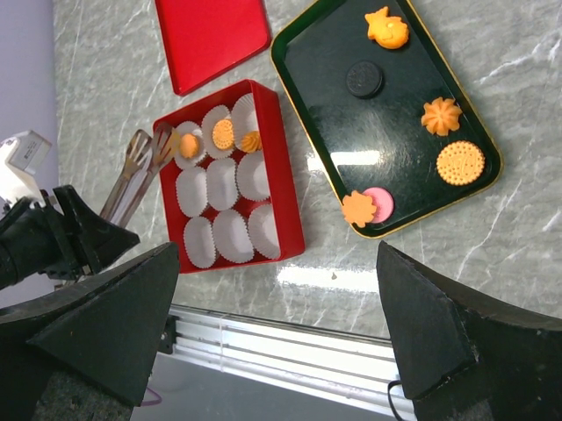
### Which of the dark tray located at (314, 52) and the red box located at (270, 122) is the more distant one from the gripper's fingertips?
the dark tray

### which way from the white paper cup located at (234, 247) are the jaws in the image, right or left?
right

### Could you check if the dark tray located at (314, 52) is to the left or right of the orange cookie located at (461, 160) in this image?
left

### From what you can see on screen, is the white paper cup up or down from the dark tray located at (314, 52)?
down

### After a forward step of 50 cm, would the gripper's fingertips sit beyond the white paper cup?
yes

